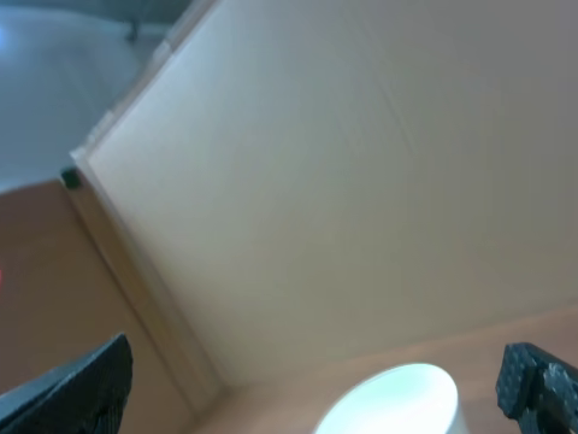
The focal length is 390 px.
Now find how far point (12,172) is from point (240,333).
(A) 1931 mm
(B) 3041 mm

A

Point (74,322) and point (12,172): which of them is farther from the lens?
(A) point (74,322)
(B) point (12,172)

B

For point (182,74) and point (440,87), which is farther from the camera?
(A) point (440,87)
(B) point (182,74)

B

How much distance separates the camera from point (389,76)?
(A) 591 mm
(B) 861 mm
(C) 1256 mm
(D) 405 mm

A

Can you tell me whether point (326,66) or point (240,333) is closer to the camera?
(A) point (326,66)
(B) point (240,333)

A

